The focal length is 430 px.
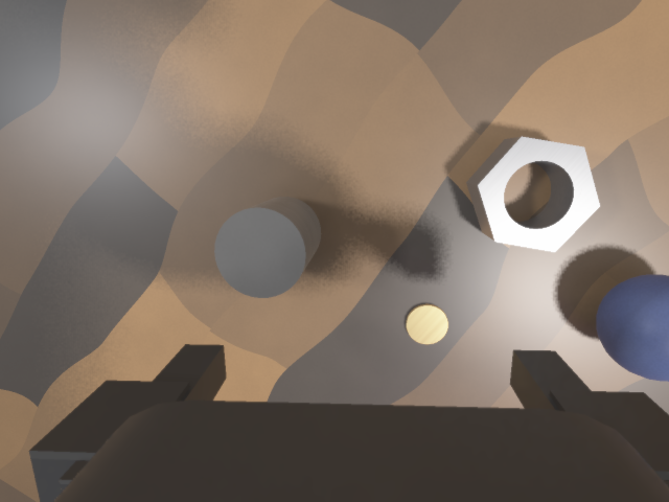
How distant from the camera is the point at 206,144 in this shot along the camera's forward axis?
0.182 m

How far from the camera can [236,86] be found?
17.5 cm

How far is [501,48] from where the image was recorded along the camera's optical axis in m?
0.164

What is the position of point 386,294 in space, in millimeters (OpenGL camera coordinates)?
(23, -19, -188)

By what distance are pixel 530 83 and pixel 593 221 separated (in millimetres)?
62

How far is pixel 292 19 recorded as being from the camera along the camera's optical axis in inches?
6.63

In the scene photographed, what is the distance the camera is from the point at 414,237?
182mm

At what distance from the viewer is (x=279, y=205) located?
0.153m

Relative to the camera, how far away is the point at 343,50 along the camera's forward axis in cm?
16.9

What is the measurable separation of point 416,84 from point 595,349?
137 mm

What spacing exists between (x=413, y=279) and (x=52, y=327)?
0.562 ft

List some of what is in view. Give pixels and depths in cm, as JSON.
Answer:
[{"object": "ball", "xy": [661, 327], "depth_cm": 14.4}, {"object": "cylinder", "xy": [268, 246], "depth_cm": 14.3}, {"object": "nut", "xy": [560, 205], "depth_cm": 16.2}, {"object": "coin", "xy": [427, 324], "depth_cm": 18.7}]

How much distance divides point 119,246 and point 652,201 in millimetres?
227

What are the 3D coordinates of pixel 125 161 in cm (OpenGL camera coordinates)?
(-9.0, 3.8, -18.6)

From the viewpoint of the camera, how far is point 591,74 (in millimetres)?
163
